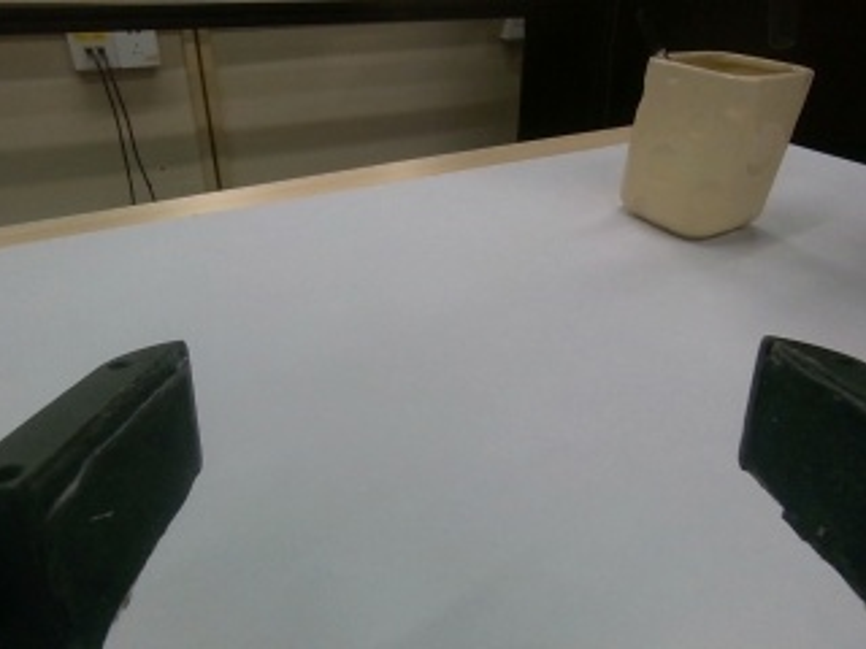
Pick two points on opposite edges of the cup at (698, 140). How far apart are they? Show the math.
Physical size ~ 9.8 cm
Endpoints: (633, 124), (780, 161)
Apparent size = sqrt((780 - 633)**2 + (161 - 124)**2) = 152 px
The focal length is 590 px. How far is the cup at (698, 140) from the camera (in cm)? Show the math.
Depth = focal length * physical size / apparent size = 590 * 9.8 / 152 = 38.0 cm
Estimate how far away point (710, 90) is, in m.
0.355
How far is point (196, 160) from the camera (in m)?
1.442
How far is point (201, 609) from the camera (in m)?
0.176
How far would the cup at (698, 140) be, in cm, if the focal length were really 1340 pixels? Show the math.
Depth = focal length * physical size / apparent size = 1340 * 9.8 / 152 = 86.4 cm
